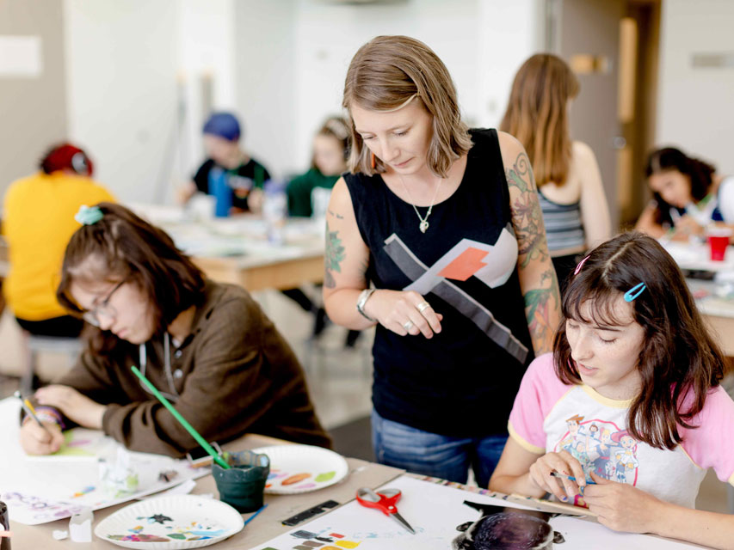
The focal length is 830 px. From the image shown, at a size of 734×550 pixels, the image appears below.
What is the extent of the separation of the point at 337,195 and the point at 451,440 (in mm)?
536

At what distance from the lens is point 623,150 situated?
8382 millimetres

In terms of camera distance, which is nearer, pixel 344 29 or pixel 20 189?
pixel 20 189

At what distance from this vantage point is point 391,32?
22.9ft

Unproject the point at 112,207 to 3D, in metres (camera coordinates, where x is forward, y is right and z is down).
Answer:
(1.76, -0.53, -0.14)

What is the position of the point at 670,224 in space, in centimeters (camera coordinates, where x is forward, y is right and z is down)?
(361, 132, -22)

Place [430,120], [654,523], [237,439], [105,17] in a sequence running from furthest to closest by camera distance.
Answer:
[105,17]
[237,439]
[430,120]
[654,523]

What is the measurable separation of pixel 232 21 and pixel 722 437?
635 centimetres

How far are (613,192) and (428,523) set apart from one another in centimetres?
554

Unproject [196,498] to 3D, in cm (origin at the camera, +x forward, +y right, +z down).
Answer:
(139, -28, 37)

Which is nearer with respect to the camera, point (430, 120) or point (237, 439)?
point (430, 120)

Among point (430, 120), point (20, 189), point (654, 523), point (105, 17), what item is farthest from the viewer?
point (105, 17)

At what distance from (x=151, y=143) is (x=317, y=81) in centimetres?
156

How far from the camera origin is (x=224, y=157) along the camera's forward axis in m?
4.68

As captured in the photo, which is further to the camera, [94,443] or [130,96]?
[130,96]

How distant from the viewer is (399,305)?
1.43 meters

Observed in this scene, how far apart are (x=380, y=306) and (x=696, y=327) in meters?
0.53

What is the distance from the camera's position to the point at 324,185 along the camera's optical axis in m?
4.56

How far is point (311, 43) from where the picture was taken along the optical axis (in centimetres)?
745

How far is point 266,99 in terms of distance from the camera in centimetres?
734

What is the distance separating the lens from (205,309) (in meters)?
1.80

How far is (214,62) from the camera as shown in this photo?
711 centimetres

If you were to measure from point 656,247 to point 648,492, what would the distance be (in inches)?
15.7
